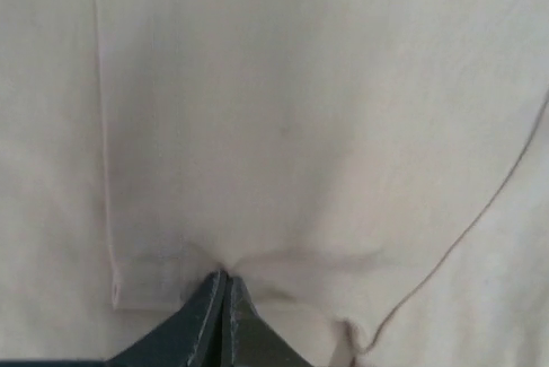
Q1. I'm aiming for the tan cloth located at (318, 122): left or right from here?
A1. right

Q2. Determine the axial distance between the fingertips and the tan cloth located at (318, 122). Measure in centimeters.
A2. 4

